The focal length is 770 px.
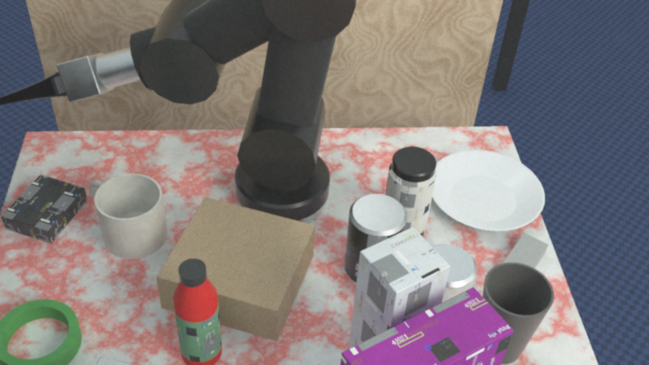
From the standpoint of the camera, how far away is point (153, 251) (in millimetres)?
1046

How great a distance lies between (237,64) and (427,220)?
0.485 meters

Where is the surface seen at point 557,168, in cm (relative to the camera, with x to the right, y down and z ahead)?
(71.6, -4.3, 235.6)

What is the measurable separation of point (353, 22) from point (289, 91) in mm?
413

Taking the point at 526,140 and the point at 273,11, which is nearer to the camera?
the point at 273,11

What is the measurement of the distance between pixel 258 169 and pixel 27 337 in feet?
1.184

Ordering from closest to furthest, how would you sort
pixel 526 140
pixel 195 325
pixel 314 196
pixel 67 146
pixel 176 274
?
pixel 195 325, pixel 176 274, pixel 314 196, pixel 67 146, pixel 526 140

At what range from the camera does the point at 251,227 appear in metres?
1.004

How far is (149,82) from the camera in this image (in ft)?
3.395

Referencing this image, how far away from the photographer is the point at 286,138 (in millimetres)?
1002

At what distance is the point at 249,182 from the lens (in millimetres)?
1107

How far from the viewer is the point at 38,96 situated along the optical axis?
1.063 meters

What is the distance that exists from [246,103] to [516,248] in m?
0.613

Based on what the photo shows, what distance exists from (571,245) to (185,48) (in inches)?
57.90

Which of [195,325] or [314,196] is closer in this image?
[195,325]

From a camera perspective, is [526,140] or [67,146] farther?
[526,140]

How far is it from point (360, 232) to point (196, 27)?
1.106 ft

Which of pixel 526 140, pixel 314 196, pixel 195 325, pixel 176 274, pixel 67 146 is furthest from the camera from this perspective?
pixel 526 140

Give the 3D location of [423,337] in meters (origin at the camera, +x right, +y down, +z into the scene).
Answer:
(0.094, 0.147, 0.726)

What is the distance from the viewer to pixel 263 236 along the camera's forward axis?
99.4 centimetres

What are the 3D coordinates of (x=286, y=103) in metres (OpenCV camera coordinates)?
(-0.049, -0.101, 0.984)

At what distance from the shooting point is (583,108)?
8.463ft

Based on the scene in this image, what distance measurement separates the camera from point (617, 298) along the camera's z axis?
78.71 inches
